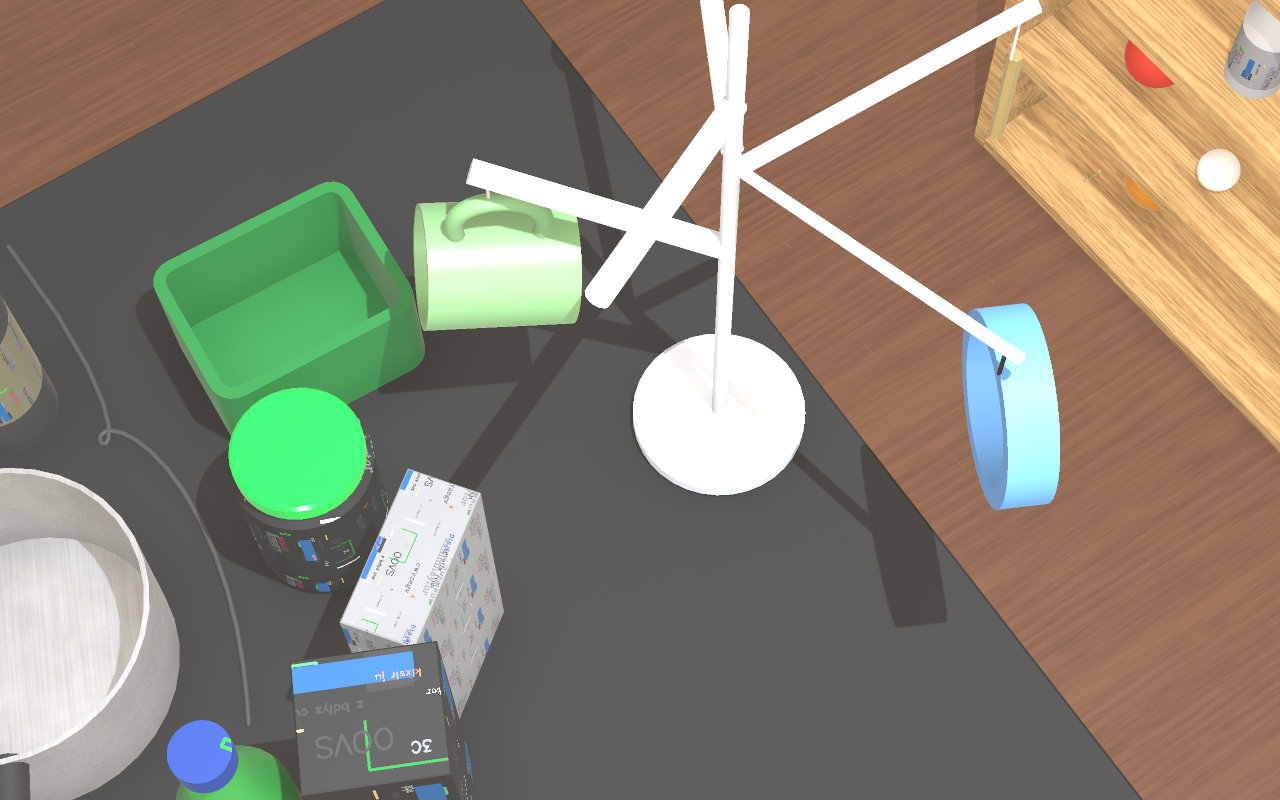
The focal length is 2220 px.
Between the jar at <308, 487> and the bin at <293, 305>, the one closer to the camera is the jar.
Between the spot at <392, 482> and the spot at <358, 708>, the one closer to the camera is the spot at <358, 708>.
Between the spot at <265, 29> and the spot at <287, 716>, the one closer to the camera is the spot at <287, 716>.
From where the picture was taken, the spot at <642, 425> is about 1.32 m away.
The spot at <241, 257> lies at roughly 1.33 m from the camera.
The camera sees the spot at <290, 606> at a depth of 1.29 m.
